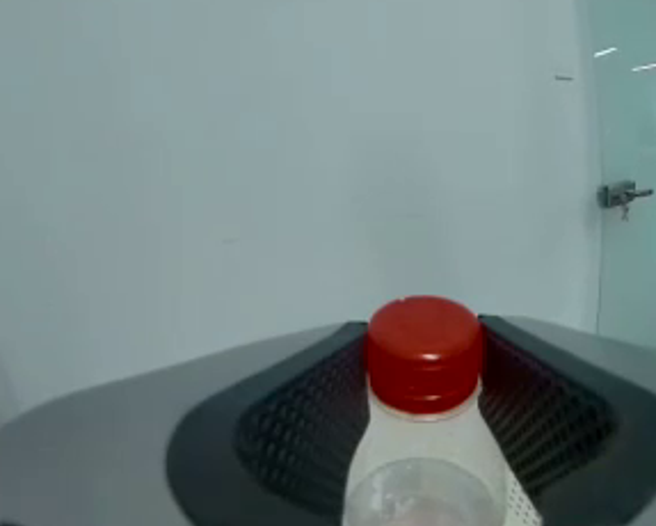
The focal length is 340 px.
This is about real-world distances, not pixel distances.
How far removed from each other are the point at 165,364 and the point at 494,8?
139.0cm

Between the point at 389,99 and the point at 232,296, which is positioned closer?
the point at 389,99

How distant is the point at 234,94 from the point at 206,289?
0.483m

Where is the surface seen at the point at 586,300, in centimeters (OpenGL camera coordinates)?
(95.6, -20.7, -111.4)

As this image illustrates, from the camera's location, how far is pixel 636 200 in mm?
972

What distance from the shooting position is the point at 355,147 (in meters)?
0.841

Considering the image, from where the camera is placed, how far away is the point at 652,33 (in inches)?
30.15

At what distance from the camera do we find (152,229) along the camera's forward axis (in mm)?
852

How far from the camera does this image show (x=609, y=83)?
83.3cm

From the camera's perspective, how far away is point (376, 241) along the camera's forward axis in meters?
0.924

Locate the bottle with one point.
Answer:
[424,490]

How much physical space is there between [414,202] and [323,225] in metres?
0.252

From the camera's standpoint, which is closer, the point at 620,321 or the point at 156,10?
the point at 156,10

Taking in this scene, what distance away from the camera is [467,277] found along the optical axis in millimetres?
994

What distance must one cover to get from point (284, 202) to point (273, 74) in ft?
1.041

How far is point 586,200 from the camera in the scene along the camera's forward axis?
980 millimetres

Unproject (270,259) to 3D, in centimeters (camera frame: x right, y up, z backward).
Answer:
(-14.3, 0.7, -90.7)
